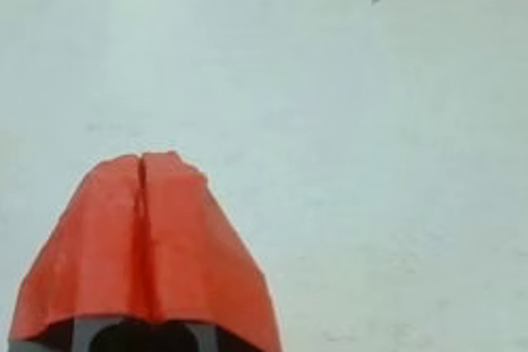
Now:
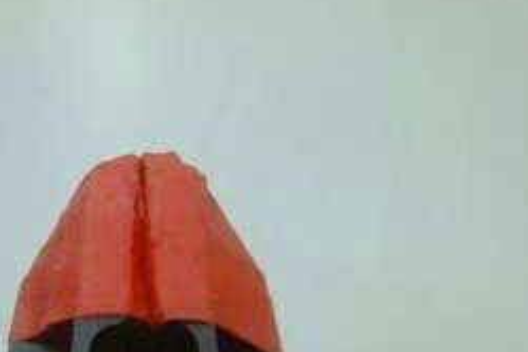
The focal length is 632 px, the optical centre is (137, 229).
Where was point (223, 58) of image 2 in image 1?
out of view
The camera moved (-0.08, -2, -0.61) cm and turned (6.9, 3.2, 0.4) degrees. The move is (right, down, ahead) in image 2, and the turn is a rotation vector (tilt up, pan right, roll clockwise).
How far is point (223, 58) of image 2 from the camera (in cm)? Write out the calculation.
Same point in image 1: out of view, so can't triangulate
Estimated depth ≈ 33.0 cm
